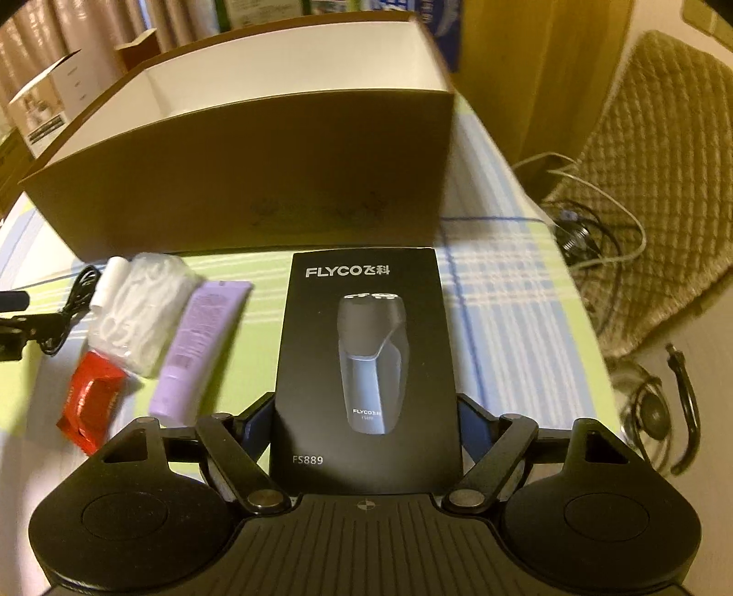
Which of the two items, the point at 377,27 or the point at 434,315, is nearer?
the point at 434,315

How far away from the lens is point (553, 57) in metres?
0.468

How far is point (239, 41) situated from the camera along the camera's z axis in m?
0.276

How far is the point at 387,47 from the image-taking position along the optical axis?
0.292m

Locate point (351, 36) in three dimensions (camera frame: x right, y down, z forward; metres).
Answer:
(-0.016, -0.304, 0.280)

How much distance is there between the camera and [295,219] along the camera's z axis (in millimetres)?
217

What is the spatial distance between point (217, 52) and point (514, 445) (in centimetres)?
45.2

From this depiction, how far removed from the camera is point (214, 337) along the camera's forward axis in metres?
0.195

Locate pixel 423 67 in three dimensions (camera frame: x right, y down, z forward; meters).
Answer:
(0.051, -0.220, 0.241)

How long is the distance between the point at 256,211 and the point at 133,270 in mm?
111

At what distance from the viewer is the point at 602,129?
1.667 feet

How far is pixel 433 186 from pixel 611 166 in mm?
617

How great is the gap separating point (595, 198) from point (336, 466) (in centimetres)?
78.8

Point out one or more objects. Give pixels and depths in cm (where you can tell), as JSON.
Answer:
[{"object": "red packet", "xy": [91, 403], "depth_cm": 16.6}, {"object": "black FLYCO shaver box", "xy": [366, 367], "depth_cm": 12.6}, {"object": "padded chair", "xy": [664, 183]}]

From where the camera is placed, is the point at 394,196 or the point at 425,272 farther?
the point at 394,196

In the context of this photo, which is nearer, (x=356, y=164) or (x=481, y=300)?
(x=356, y=164)

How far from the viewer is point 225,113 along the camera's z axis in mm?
145

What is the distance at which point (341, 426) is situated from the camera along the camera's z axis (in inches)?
4.58
